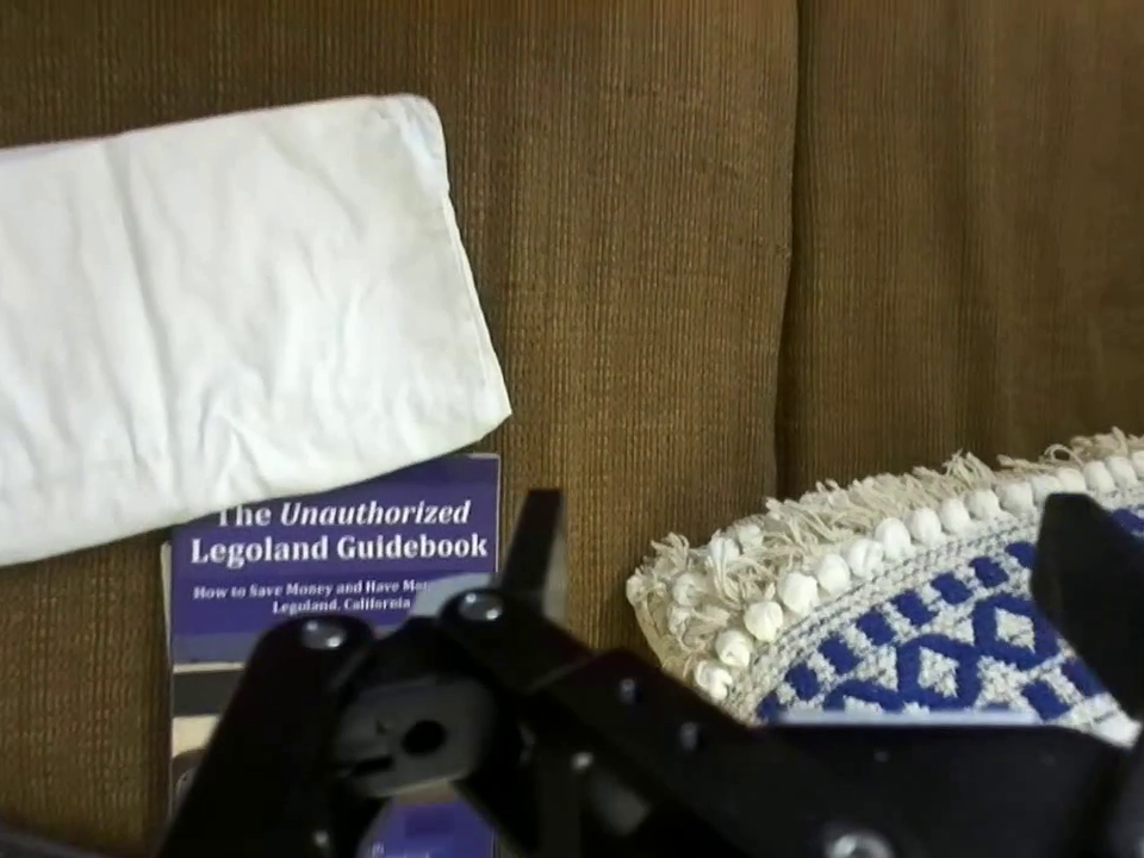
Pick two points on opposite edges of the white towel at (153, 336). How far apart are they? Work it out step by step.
Actual span ≈ 18.1 cm
Endpoints: (114, 138), (190, 518)
Apparent span = √((190 - 114)² + (518 - 138)²) = 388 px
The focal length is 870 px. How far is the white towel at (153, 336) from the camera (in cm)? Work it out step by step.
Distance = focal length · actual span / apparent span = 870 · 18.1 / 388 = 40.6 cm
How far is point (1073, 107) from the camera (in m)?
0.555
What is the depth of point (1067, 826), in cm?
8.1
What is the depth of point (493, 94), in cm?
46.7
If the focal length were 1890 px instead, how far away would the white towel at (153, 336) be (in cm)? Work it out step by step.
Distance = focal length · actual span / apparent span = 1890 · 18.1 / 388 = 88.2 cm
